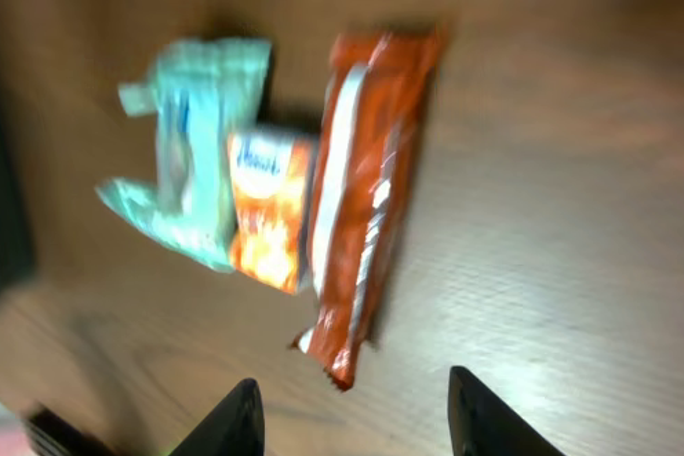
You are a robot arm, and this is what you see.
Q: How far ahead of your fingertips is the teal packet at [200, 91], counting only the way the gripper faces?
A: Still 0.15 m.
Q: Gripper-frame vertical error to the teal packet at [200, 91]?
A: Go 0.05 m up.
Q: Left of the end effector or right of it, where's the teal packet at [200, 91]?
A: The answer is left.
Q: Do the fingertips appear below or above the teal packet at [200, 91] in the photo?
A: In the photo, the fingertips are below the teal packet at [200, 91].
